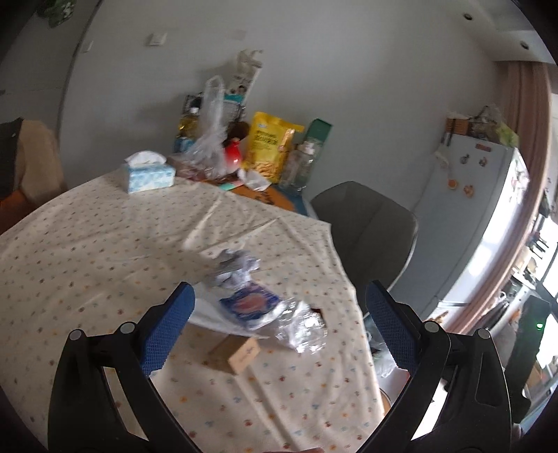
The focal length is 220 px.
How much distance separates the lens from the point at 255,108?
37.42 inches

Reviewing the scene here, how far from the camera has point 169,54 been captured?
2.583 feet

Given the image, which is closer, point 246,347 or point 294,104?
point 246,347

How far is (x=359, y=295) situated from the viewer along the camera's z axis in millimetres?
729

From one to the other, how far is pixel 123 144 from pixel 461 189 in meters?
1.92

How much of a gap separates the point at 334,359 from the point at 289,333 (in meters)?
0.09

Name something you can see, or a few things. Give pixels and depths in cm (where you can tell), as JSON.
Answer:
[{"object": "crumpled paper ball", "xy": [234, 267], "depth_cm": 27.8}, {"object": "tissue box", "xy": [148, 173], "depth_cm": 45.7}, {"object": "small brown box", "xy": [237, 354], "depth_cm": 18.1}, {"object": "yellow snack bag", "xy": [269, 150], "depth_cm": 83.5}, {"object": "dotted tablecloth", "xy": [87, 251]}]

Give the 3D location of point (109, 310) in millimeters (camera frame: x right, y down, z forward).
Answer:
(-206, 106, 184)

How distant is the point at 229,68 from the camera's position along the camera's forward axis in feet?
2.81

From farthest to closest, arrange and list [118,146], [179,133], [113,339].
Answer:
[118,146] → [179,133] → [113,339]

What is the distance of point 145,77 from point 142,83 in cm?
3.7

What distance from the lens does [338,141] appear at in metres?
1.02

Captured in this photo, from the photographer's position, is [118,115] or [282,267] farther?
[118,115]

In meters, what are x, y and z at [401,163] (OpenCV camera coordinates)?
(0.706, -0.344, 1.053)

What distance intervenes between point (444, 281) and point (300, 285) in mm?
921

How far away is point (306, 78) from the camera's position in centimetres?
88.7

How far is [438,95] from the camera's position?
0.86m

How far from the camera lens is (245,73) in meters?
0.79
